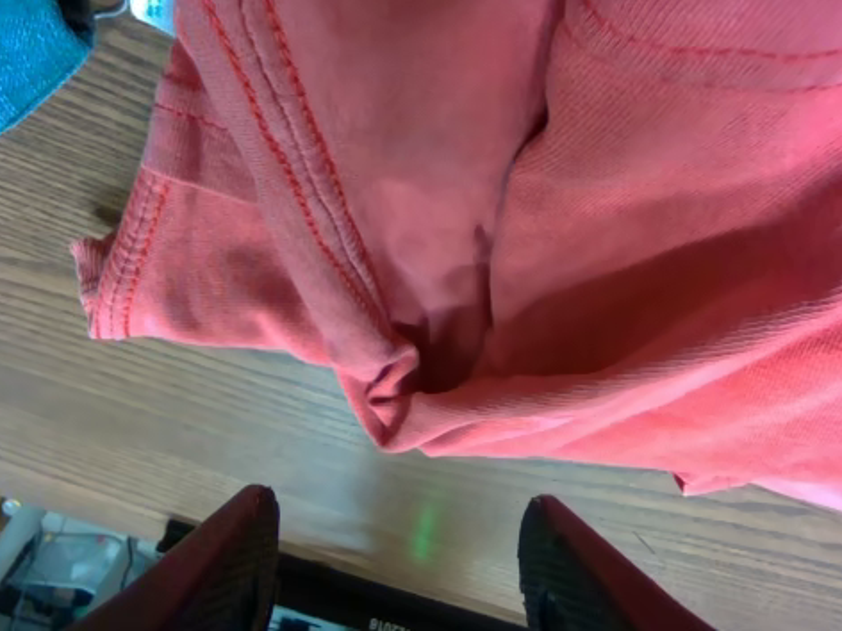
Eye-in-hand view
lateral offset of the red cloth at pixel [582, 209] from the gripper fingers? Right by 3.5 cm.
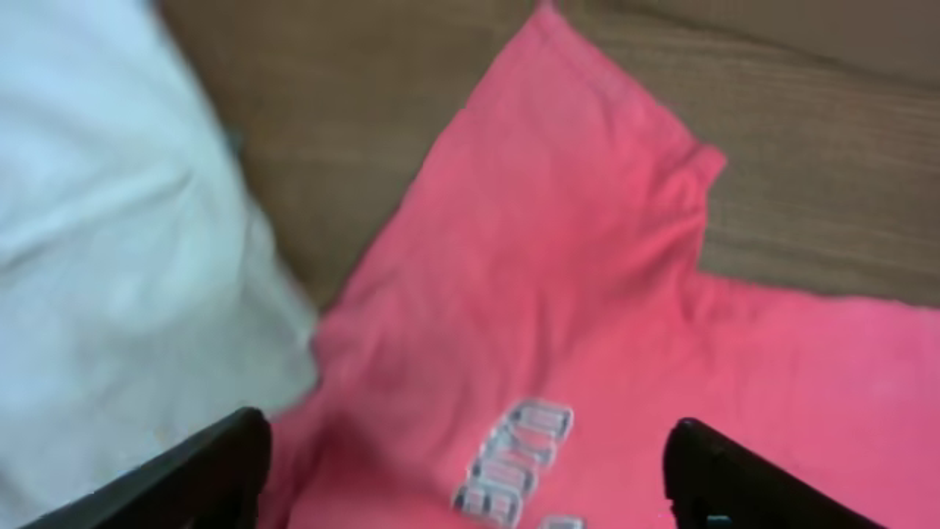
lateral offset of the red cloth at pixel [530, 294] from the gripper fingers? Right by 4.1 cm.
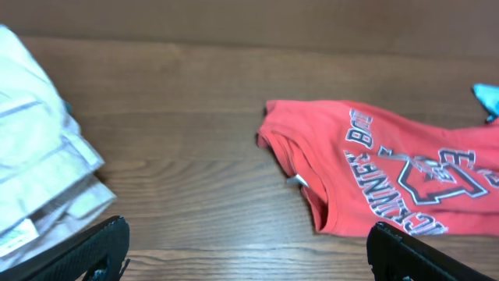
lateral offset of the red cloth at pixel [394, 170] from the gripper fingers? Right by 20.9 cm.
